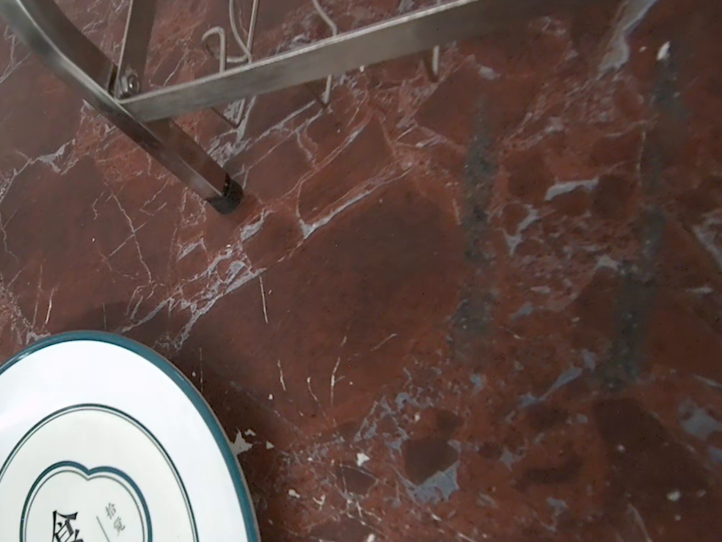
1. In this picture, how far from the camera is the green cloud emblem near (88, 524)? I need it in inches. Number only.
7.9
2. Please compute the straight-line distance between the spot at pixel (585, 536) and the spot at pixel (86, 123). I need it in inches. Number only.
12.3
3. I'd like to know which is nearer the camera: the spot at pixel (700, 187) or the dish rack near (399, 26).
dish rack near (399, 26)
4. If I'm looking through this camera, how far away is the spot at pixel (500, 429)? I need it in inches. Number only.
7.0
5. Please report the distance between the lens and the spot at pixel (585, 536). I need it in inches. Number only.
6.5
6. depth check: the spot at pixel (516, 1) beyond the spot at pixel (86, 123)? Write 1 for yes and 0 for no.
0
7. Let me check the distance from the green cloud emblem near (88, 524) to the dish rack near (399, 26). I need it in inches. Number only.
8.8
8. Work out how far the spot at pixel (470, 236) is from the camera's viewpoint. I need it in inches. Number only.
7.9
